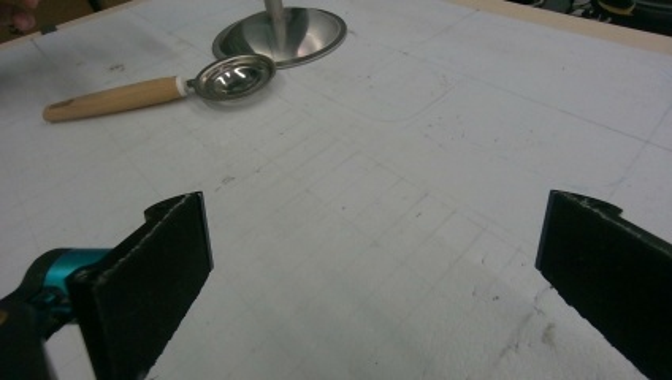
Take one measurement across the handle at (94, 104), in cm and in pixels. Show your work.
Physical size ≈ 12.4 cm
Edge pixels: (43, 116), (182, 86)
Size in the image = √((182 - 43)² + (116 - 86)²) = 142 px
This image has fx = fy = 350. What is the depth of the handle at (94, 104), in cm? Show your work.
Depth = focal length × physical size / size in the image = 350 × 12.4 / 142 = 30.6 cm
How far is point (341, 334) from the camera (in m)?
0.16
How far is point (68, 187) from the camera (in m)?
0.24
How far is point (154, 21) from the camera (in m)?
0.44
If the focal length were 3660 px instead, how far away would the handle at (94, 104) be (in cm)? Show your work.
Depth = focal length × physical size / size in the image = 3660 × 12.4 / 142 = 319.6 cm
